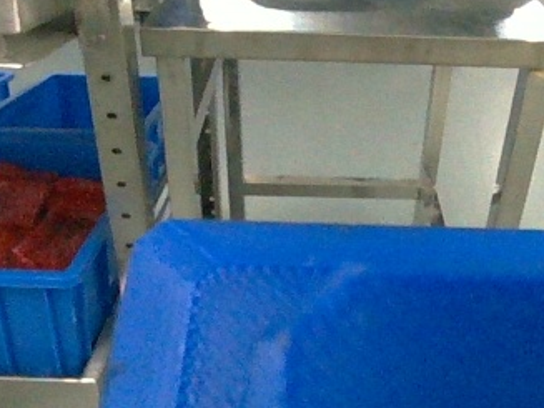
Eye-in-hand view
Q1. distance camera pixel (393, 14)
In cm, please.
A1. Roughly 89.6 cm

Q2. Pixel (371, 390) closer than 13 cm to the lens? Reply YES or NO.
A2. YES

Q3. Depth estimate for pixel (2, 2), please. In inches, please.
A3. Roughly 24.2 in

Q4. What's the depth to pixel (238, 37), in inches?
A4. Roughly 32.6 in

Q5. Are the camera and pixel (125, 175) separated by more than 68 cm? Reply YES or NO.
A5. YES

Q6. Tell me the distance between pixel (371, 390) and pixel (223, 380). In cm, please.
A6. Roughly 1.7 cm

